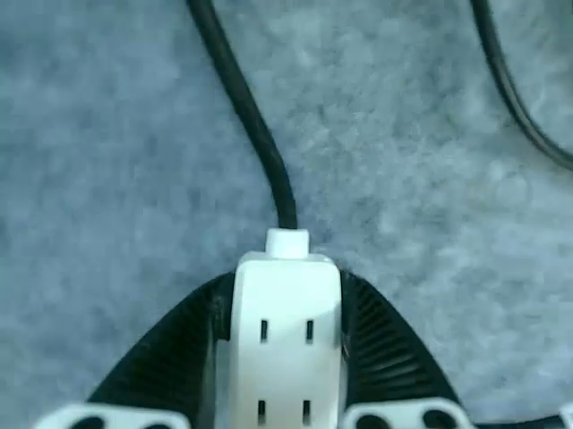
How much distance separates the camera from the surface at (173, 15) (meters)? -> 0.110
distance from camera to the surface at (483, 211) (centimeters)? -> 12.6
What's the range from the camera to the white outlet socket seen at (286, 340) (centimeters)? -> 11.3
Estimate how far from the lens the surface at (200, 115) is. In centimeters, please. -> 12.0
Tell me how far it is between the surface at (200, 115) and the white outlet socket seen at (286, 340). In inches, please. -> 2.7
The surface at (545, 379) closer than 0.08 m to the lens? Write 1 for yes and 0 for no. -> 0
